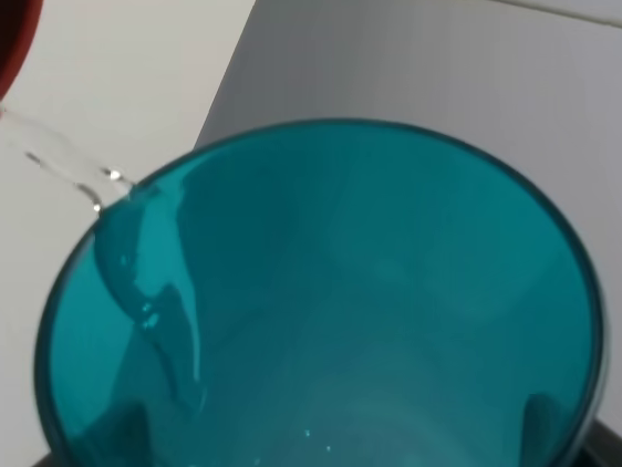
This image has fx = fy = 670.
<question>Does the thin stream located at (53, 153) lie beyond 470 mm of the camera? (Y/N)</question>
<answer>N</answer>
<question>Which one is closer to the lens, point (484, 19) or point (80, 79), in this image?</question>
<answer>Point (80, 79)</answer>
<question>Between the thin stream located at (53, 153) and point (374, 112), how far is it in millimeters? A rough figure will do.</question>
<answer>Approx. 219 mm</answer>
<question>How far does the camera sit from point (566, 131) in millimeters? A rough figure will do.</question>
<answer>Approx. 409 mm</answer>
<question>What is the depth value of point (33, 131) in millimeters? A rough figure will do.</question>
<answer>Approx. 282 mm</answer>
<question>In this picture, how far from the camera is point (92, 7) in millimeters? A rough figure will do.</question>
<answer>Approx. 284 mm</answer>
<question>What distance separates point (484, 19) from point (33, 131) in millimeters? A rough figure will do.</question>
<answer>Approx. 287 mm</answer>
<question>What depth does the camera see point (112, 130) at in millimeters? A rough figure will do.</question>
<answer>Approx. 322 mm</answer>
